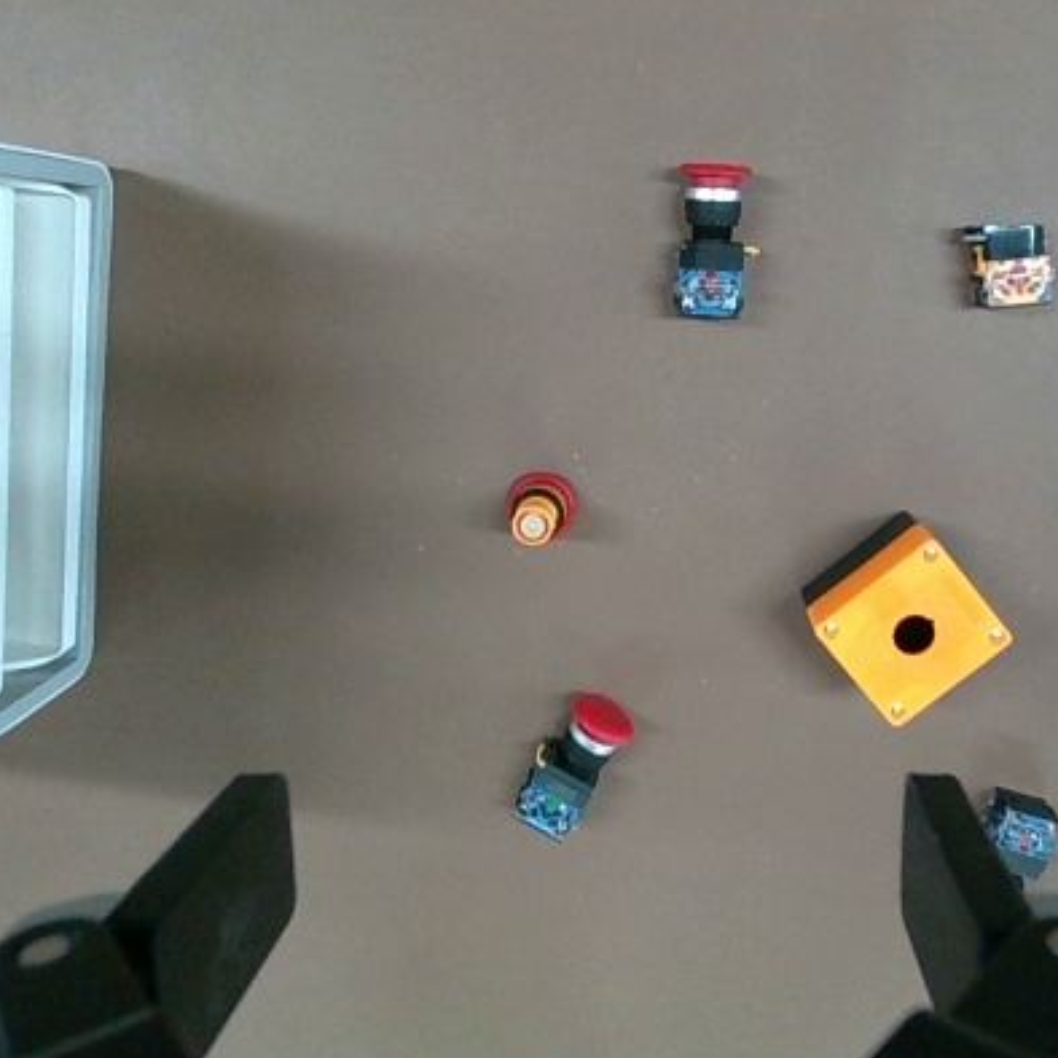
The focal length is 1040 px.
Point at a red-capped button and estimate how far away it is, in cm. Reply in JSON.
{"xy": [602, 718], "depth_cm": 57.7}
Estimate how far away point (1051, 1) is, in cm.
53.6
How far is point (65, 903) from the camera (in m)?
0.620
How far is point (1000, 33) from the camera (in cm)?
53.8
